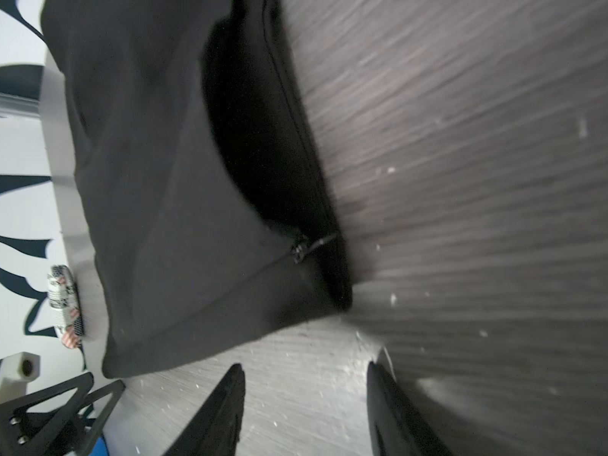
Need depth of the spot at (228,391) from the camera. 7.7cm.
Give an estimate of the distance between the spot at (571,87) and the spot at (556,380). 6.4cm.
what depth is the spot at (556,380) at 6.1cm.
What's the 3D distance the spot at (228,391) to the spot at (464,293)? 7.5cm.
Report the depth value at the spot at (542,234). 6.1cm.
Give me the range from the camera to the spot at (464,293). 7.3cm.
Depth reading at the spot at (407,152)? 8.0cm.
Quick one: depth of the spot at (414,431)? 6.1cm.
